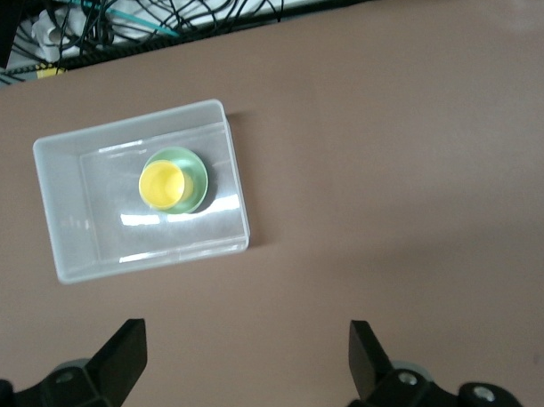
Distance of point x=393, y=307 from the lens? In millimeters, please. Tell me briefly.
Estimated at 613mm.
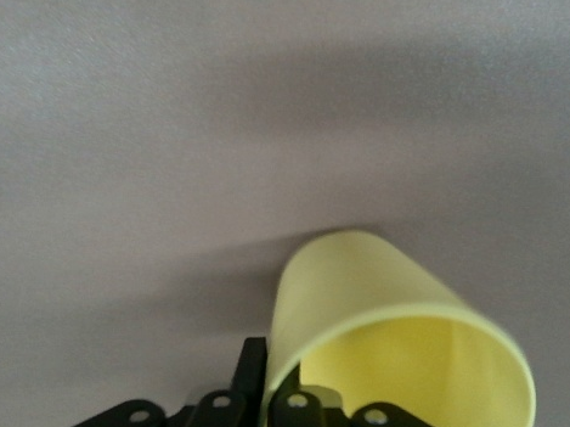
Distance of point x=334, y=106 from the lens? In millimeters, please. Tell me briefly.
Estimated at 183mm.
